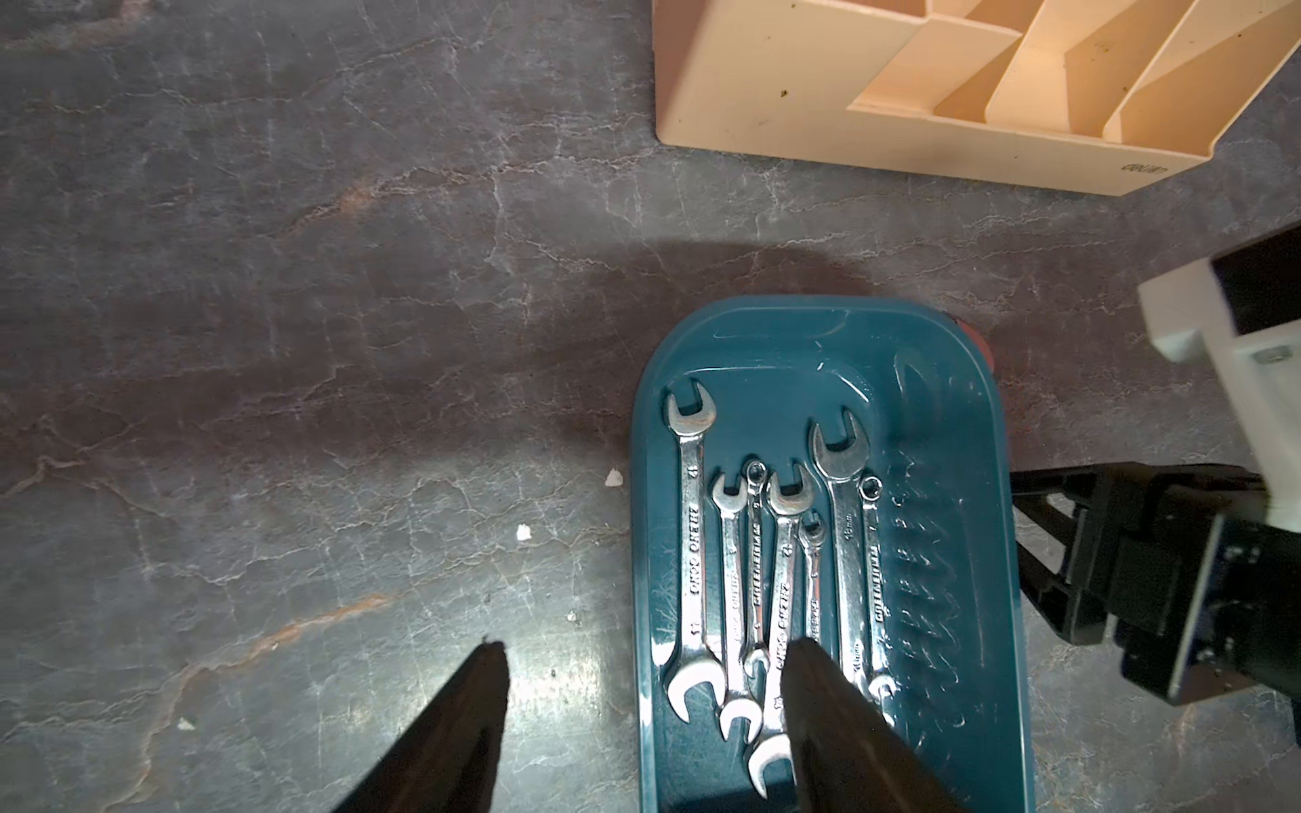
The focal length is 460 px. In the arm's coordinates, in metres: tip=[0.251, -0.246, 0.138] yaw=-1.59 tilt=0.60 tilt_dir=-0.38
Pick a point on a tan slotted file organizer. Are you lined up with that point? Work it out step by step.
Tan slotted file organizer: at (916, 86)
Where the gripper would land if lowered vertically: (584, 539)
Gap right in the picture ≈ 0.175 m
Gap up in the picture ≈ 0.222 m
Picture right, in the arm's axes = (cos(yaw), sin(yaw)) = (cos(-1.59), sin(-1.59)) = (-0.019, -1.000)
Picture up, in the arm's axes = (-sin(yaw), cos(yaw)) = (1.000, -0.019)
Move = gap right × picture right + gap up × picture up = 0.175 × (-0.019, -1.000) + 0.222 × (1.000, -0.019) = (0.219, -0.179) m
Target = tip + move = (0.251, -0.246) + (0.219, -0.179) = (0.470, -0.425) m
Length of the move = √(0.219² + (-0.179)²) = 0.283 m
Lined up (within 0.02 m)? 0.283 ≥ 0.02, so no
